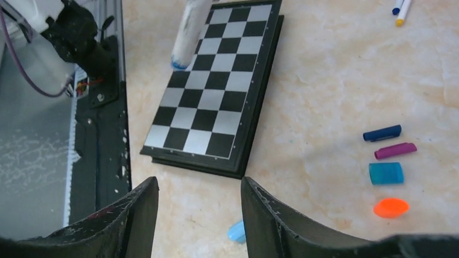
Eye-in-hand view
What's the distance between the gripper's fingertips and the chessboard @ (200, 135)?
Options: 1.9 inches | 0.9 inches | 4.2 inches | 9.1 inches
Answer: 9.1 inches
